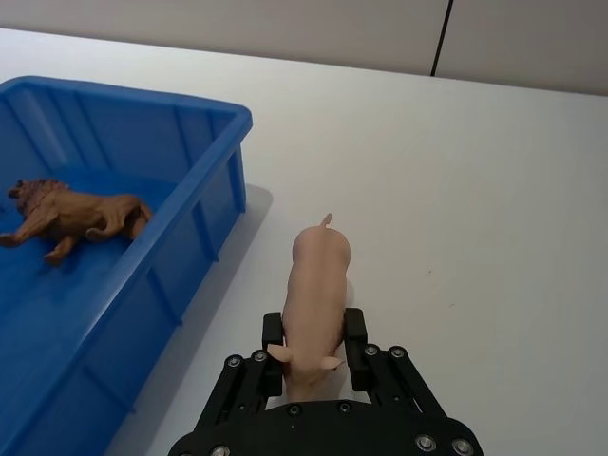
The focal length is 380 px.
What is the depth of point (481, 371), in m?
0.19
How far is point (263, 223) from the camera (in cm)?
26.3
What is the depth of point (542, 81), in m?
0.41
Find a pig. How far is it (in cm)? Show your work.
Pixel: (317, 275)
Endpoints: (284, 305), (343, 310)
Span in pixels = √((343 − 284)² + (310 − 305)²) = 59 px
True span ≈ 2.7 cm
Depth = focal length × true span / span in pixels = 380 × 2.7 / 59 = 17.4 cm
